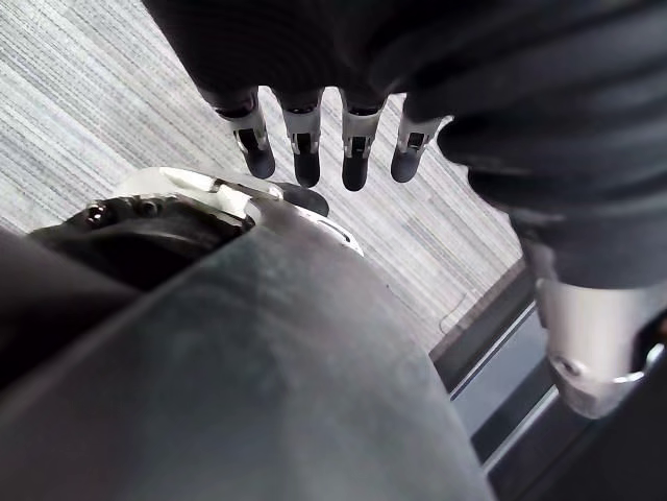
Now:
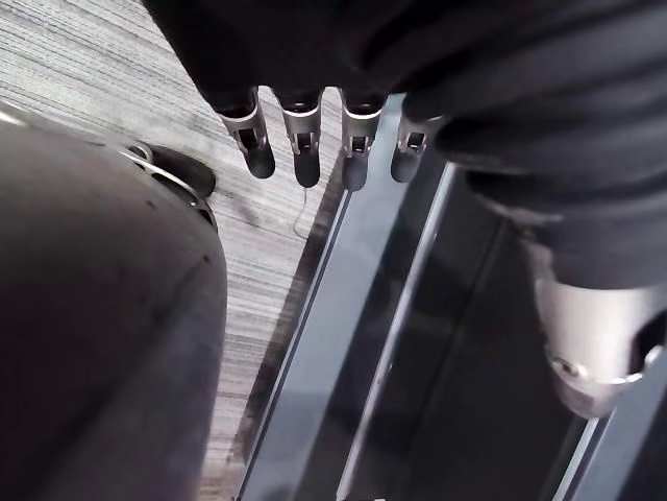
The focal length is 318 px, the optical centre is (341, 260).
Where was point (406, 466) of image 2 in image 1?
out of view
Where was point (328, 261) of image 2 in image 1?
[477, 374]
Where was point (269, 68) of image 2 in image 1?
on the gripper
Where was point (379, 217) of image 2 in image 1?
[531, 353]
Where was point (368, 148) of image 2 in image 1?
on the gripper
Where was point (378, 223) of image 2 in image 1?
[528, 358]
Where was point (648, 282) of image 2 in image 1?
on the gripper
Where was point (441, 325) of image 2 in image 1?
[542, 459]
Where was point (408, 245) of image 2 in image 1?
[544, 383]
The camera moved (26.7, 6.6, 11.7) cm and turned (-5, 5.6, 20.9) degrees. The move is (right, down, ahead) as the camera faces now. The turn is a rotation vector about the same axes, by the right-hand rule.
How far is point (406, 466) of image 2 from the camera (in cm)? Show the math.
Same point in image 1: out of view, so can't triangulate
Estimated depth ≈ 67.1 cm
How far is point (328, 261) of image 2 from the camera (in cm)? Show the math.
Same point in image 1: (477, 374)
Lens distortion: small
With the camera's turn undone = (477, 374) rotated by (5, -5.6, -20.9) degrees = (464, 294)
Parallax in x = 464 − 328 = 136 px
Pixels from centre = 464 − 341 = 123 px
Depth = (focal length × move right − pixels from centre × move ahead) ÷ parallax = (318 × 26.7 − 123 × 11.7) ÷ 136 = (8490.6 − 1439.1) ÷ 136 = 7051.5 ÷ 136 = 51.8 cm
